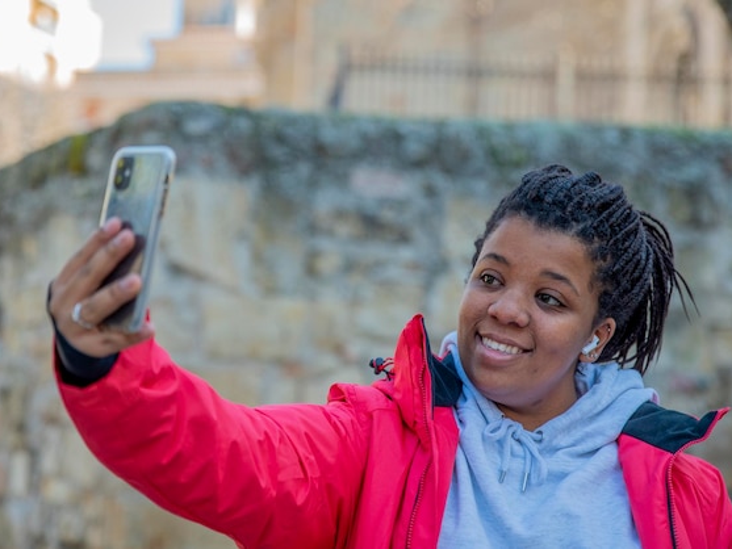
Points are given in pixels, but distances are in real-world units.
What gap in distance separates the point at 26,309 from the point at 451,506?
2928 millimetres

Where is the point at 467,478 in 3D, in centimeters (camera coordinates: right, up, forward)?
(17, -34, 155)

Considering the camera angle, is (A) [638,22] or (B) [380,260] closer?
(B) [380,260]

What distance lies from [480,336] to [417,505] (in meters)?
0.32

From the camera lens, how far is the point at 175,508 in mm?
1320

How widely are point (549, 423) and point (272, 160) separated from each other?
2.12m

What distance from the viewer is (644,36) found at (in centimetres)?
1088

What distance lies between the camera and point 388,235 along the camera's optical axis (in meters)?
3.55

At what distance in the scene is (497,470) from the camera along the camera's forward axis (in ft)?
5.16

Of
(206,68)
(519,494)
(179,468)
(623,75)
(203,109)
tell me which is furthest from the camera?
(206,68)

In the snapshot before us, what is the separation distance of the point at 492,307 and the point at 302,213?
2005 millimetres

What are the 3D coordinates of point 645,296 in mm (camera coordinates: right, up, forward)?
(559, -43, 1869)

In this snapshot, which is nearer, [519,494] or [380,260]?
[519,494]

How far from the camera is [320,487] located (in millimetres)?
1468

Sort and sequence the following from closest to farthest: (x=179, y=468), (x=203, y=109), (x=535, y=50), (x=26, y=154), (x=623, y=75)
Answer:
1. (x=179, y=468)
2. (x=203, y=109)
3. (x=26, y=154)
4. (x=623, y=75)
5. (x=535, y=50)

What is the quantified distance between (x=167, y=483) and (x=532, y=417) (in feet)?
2.44

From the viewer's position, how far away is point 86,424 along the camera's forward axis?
1.16 m

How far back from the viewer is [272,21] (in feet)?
35.6

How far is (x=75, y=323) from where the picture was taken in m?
1.10

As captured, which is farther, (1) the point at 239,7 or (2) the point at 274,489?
(1) the point at 239,7

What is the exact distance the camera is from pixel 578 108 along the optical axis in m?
8.36

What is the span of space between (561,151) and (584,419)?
84.3 inches

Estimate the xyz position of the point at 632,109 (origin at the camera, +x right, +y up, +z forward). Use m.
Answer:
(2.67, 1.65, 9.36)
